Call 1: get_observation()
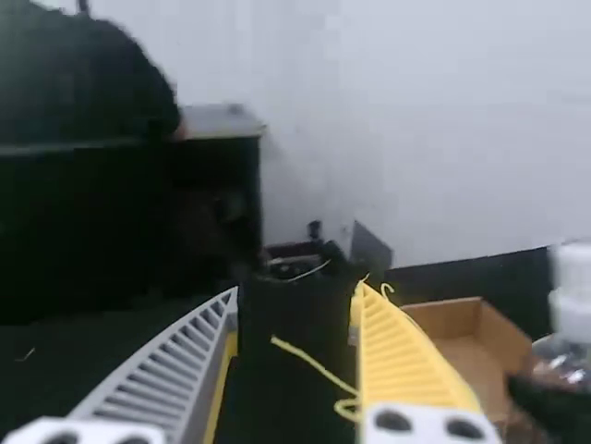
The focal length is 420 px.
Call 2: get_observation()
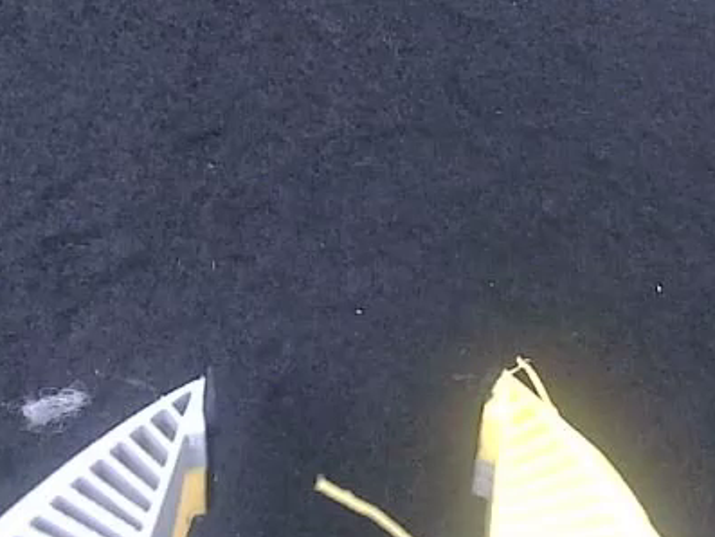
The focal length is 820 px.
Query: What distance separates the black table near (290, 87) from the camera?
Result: 8.1 inches
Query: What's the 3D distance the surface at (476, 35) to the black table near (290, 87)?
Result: 2.3 inches
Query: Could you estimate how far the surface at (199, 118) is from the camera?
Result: 7.6 inches
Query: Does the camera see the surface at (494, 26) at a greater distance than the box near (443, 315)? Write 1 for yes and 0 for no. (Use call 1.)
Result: 1
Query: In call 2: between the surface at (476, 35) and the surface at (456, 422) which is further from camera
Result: The surface at (476, 35)
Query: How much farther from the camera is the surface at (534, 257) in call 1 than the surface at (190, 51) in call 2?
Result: 19.0 inches
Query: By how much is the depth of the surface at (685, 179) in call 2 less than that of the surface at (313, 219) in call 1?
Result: 62.6 inches
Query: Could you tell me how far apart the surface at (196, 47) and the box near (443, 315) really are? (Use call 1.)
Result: 57.5 inches
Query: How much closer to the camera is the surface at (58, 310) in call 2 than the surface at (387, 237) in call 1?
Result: 45.3 inches
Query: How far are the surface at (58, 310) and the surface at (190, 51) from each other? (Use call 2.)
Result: 2.9 inches
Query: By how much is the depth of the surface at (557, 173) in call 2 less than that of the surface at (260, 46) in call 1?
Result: 53.7 inches
